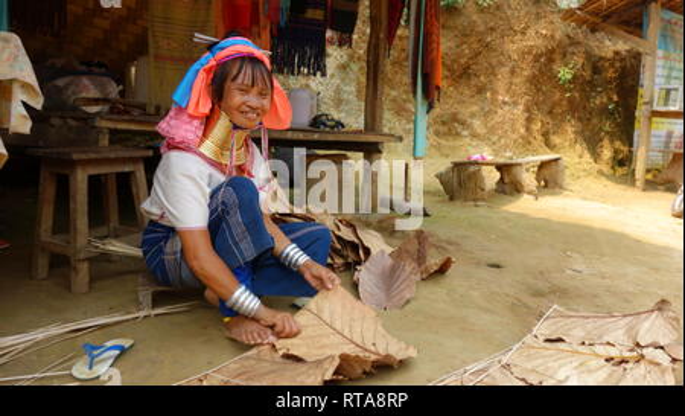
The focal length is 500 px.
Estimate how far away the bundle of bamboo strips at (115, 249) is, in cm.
249.8
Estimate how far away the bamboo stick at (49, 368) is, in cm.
169.7
